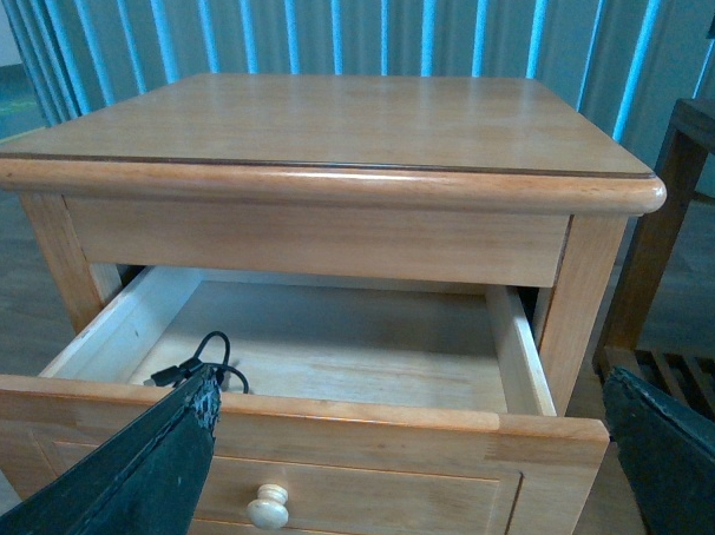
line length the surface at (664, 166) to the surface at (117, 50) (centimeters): 171.8
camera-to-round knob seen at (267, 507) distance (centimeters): 26.9
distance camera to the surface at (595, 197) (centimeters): 29.5
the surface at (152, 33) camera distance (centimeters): 157.8
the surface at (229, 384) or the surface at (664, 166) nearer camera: surface at (229, 384)
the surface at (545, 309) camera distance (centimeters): 36.3
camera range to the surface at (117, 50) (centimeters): 163.4
